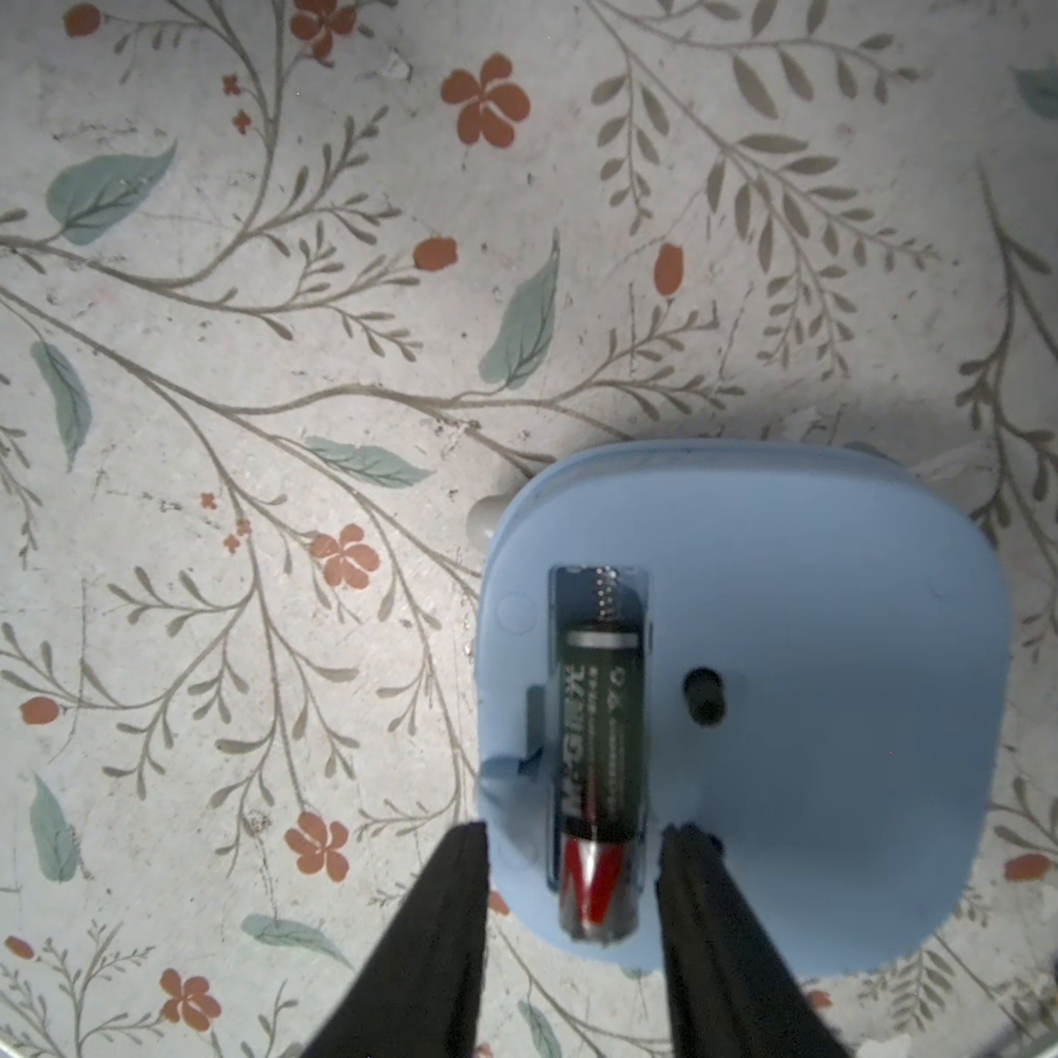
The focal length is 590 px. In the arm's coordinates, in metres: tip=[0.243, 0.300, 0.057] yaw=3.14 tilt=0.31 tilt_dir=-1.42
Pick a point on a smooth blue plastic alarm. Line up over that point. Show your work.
Smooth blue plastic alarm: at (811, 732)
Spot straight below the gripper: (583, 848)
Error right in the picture ~ 0.038 m
Error up in the picture ~ 0.017 m
Picture right, in the arm's axes = (cos(yaw), sin(yaw)) = (cos(3.14), sin(3.14)) = (-1.000, 0.002)
Picture up, in the arm's axes = (-sin(yaw), cos(yaw)) = (-0.002, -1.000)
Move = error right * picture right + error up * picture up = 0.038 * (-1.000, 0.002) + 0.017 * (-0.002, -1.000) = (-0.038, -0.017) m
Target = tip + move = (0.243, 0.300) + (-0.038, -0.017) = (0.205, 0.283) m
Length of the move = sqrt((-0.038)**2 + (-0.017)**2) = 0.042 m
Already lined up (within 0.02 m)? 0.042 >= 0.02, so no
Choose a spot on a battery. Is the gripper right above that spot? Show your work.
Battery: at (599, 732)
Spot straight below the gripper: (583, 848)
Error right in the picture ~ 0.002 m
Error up in the picture ~ 0.018 m
Picture right, in the arm's axes = (cos(yaw), sin(yaw)) = (cos(3.14), sin(3.14)) = (-1.000, 0.002)
Picture up, in the arm's axes = (-sin(yaw), cos(yaw)) = (-0.002, -1.000)
Move = error right * picture right + error up * picture up = 0.002 * (-1.000, 0.002) + 0.018 * (-0.002, -1.000) = (-0.002, -0.018) m
Target = tip + move = (0.243, 0.300) + (-0.002, -0.018) = (0.241, 0.282) m
Length of the move = sqrt((-0.002)**2 + (-0.018)**2) = 0.018 m
Lined up (within 0.02 m)? 0.018 < 0.02, so yes
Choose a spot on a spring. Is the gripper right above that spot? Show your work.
Spring: at (606, 592)
Spot straight below the gripper: (583, 848)
Error right in the picture ~ 0.003 m
Error up in the picture ~ 0.039 m
Picture right, in the arm's axes = (cos(yaw), sin(yaw)) = (cos(3.14), sin(3.14)) = (-1.000, 0.002)
Picture up, in the arm's axes = (-sin(yaw), cos(yaw)) = (-0.002, -1.000)
Move = error right * picture right + error up * picture up = 0.003 * (-1.000, 0.002) + 0.039 * (-0.002, -1.000) = (-0.003, -0.039) m
Target = tip + move = (0.243, 0.300) + (-0.003, -0.039) = (0.240, 0.261) m
Length of the move = sqrt((-0.003)**2 + (-0.039)**2) = 0.039 m
Lined up (within 0.02 m)? 0.039 >= 0.02, so no
